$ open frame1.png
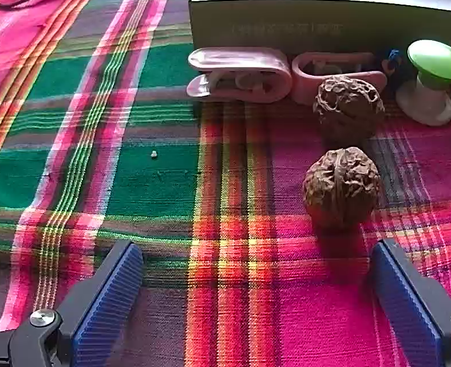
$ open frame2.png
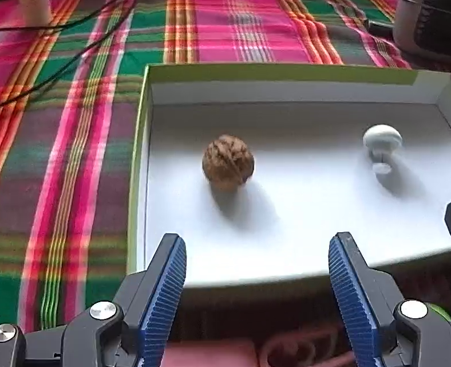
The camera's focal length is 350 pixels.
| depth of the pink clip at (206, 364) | 12.6 cm. |
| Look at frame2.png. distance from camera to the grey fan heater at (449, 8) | 25.4 cm. |
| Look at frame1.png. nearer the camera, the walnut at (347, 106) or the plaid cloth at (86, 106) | The walnut. |
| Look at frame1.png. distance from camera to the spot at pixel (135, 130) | 16.1 cm. |
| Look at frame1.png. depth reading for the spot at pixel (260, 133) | 15.3 cm. |
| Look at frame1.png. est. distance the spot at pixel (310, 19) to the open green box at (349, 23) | 2.1 cm. |
